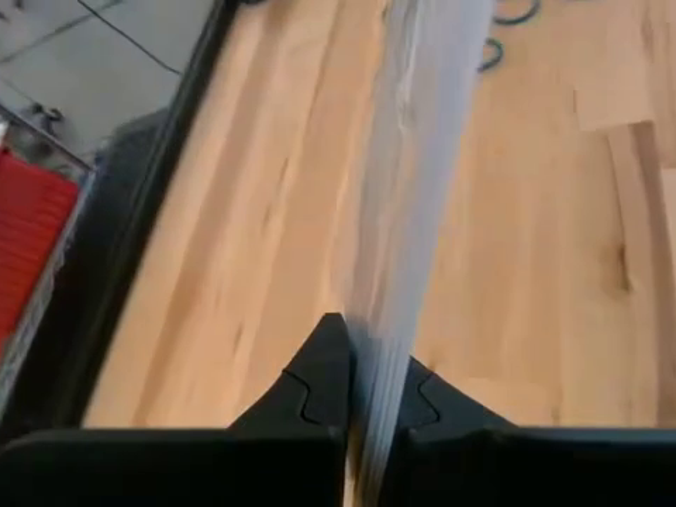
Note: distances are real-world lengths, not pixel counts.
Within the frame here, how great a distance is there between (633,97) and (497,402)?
0.178 m

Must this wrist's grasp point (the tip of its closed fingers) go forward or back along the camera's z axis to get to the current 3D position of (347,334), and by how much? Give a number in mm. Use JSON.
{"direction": "back", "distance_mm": 18}

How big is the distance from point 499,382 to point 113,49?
126.37 inches

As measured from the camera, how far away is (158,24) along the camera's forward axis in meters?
2.606

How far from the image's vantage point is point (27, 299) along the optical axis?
1.034 meters

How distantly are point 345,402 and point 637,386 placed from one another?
18.1 centimetres

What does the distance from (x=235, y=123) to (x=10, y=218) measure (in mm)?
949

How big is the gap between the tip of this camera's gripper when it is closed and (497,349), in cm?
13.9

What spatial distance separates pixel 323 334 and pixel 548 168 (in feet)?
0.699

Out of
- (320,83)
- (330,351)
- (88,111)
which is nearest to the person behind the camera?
(330,351)

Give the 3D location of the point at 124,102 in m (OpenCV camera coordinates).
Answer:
(-1.124, -0.796, 2.327)

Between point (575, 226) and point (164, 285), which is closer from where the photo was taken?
point (575, 226)

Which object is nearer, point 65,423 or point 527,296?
point 527,296

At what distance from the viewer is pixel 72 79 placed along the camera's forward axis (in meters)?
2.855

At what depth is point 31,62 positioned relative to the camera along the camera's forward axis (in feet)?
11.198

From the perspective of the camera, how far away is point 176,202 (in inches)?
15.79

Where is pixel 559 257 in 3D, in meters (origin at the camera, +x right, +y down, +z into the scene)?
(0.109, 0.002, 0.232)

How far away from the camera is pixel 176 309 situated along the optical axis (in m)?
0.338

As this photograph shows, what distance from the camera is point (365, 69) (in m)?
0.366

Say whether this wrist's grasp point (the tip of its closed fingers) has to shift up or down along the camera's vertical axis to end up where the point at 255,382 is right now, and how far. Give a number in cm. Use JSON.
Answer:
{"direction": "down", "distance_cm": 5.9}

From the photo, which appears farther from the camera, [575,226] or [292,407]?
[575,226]

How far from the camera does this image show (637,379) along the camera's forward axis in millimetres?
196

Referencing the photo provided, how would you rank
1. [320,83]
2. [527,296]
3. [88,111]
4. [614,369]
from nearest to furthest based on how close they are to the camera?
[614,369] < [527,296] < [320,83] < [88,111]

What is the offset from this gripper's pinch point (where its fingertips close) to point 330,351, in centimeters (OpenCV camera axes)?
(-0.4, -0.3, -2.7)

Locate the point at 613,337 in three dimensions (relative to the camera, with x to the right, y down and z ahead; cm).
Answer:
(12.0, 3.7, 20.7)

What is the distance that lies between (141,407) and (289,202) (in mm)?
180

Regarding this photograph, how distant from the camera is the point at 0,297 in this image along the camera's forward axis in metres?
1.003
